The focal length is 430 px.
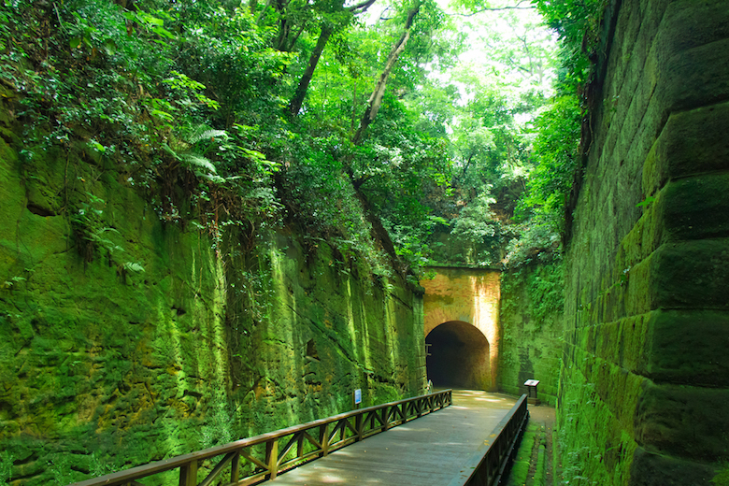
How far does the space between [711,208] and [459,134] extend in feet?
79.0

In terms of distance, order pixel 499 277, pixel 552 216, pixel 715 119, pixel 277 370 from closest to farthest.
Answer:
pixel 715 119
pixel 277 370
pixel 552 216
pixel 499 277

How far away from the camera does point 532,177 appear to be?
52.0ft

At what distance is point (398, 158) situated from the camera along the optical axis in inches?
509

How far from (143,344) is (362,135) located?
10.7 m

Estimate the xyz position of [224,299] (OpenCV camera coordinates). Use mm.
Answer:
(-1977, 800, 6098)

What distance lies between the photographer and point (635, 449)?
2.04 metres

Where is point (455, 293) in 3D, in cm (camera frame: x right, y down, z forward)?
(427, 234, 2020)

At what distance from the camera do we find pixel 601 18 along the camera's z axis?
3984mm

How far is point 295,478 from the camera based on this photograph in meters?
5.18

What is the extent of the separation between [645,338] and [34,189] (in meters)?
4.68

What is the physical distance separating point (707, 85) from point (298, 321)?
689cm

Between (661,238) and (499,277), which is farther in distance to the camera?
(499,277)

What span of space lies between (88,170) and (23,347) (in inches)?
70.0

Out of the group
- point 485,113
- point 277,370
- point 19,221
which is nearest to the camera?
point 19,221

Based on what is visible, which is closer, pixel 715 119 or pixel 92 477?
pixel 715 119

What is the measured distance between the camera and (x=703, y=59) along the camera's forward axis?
6.41 ft

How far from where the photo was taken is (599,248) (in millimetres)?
4230

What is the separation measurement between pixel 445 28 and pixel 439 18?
263 cm

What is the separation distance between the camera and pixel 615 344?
2.94 meters

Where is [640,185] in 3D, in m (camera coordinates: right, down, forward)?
(1.62, -0.34, 2.53)

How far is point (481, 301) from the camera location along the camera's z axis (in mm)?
20047

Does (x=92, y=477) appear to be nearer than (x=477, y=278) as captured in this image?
Yes
